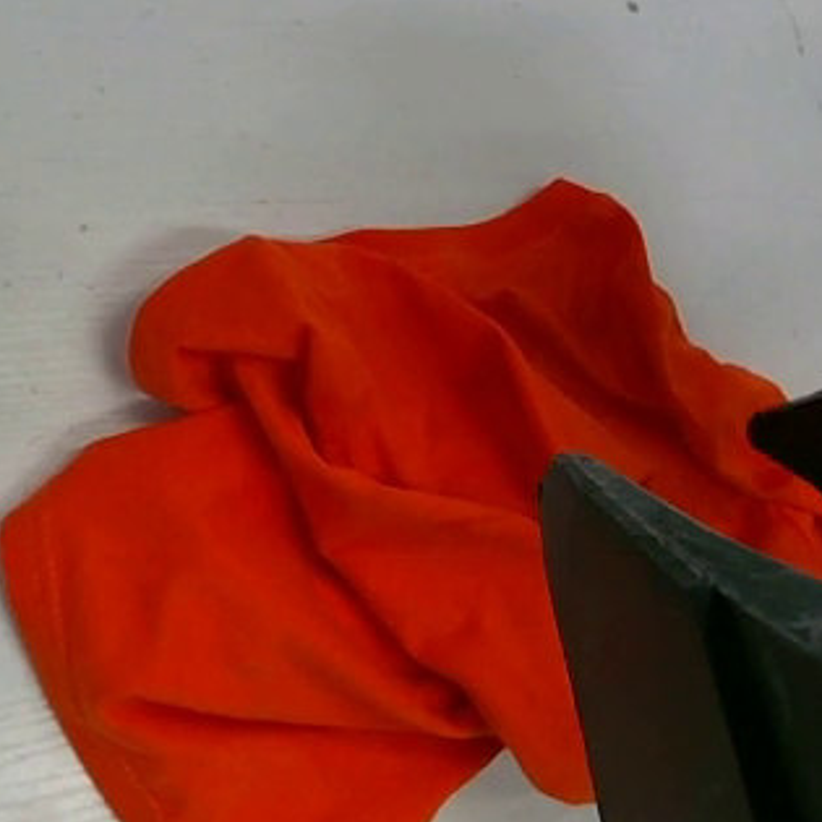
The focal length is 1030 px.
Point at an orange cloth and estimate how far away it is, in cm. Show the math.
Pixel: (280, 604)
Edges: (283, 243), (578, 799)
Span in pixels = sqrt((578 - 283)^2 + (799 - 243)^2) = 629 px
True span: about 22.4 cm
Depth = focal length * true span / span in pixels = 1030 * 22.4 / 629 = 36.7 cm
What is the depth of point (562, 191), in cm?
44.3
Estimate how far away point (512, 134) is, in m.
0.452
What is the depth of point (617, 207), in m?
0.435
